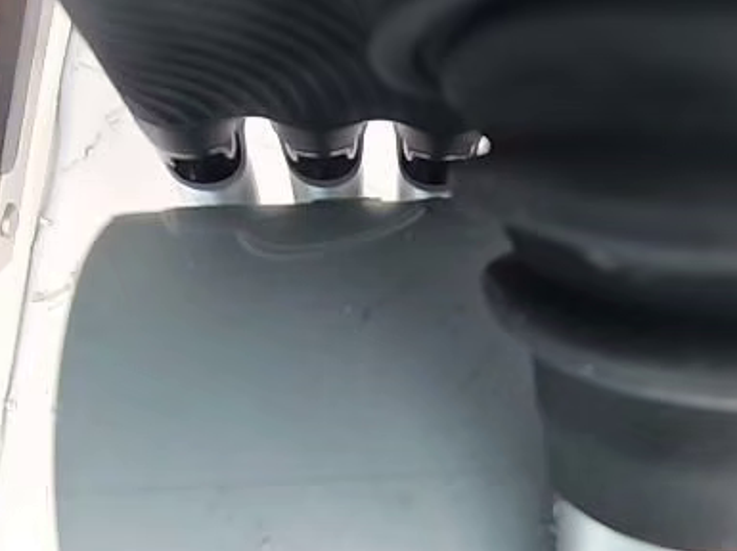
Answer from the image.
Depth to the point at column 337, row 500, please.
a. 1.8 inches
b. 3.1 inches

b.

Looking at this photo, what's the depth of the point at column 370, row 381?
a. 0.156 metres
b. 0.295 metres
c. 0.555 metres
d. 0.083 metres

d.

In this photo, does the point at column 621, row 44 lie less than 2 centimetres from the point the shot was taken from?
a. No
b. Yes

a.

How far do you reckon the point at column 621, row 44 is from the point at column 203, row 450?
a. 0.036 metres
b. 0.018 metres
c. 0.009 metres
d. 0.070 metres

d.

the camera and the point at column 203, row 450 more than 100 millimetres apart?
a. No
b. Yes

a.

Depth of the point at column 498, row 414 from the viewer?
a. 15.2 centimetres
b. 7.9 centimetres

b.

